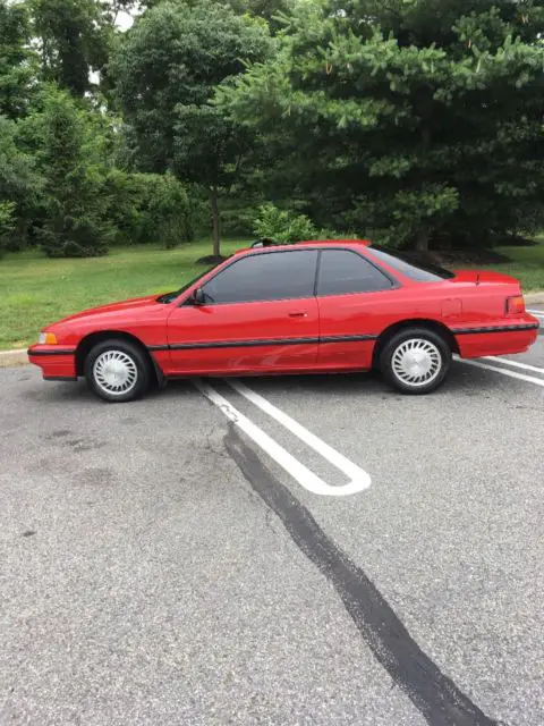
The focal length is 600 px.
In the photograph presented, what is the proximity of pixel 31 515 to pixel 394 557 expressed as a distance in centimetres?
200

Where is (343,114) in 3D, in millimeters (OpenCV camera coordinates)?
(1315, -4546, 10961)

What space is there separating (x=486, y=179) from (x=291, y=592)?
11.6 meters

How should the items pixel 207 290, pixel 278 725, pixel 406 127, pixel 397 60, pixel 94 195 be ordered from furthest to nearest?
pixel 94 195
pixel 406 127
pixel 397 60
pixel 207 290
pixel 278 725

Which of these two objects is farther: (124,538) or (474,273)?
(474,273)

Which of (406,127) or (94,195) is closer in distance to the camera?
(406,127)

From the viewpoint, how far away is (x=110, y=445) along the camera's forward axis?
443 cm

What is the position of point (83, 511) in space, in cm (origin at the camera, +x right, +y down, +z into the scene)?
(-106, 83, 338)

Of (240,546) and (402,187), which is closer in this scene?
(240,546)

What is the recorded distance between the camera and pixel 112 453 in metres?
4.27

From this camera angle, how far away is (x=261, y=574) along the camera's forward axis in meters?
2.70

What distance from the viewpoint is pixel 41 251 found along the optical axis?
2736 cm

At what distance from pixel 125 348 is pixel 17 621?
10.4 ft

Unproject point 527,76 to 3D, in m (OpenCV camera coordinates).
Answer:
(4.40, -4.93, 10.33)

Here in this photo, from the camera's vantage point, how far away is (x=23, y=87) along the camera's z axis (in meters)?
31.1

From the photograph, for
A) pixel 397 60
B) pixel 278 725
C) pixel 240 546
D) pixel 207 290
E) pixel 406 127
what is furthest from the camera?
pixel 406 127

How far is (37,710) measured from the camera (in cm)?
201

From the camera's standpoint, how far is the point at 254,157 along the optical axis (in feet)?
58.4

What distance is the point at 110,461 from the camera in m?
4.11

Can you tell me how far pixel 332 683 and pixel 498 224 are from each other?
14.1 m

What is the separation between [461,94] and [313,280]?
8.05 m

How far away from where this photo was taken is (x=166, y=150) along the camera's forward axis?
17578 millimetres

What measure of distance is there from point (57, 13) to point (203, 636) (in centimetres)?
5142
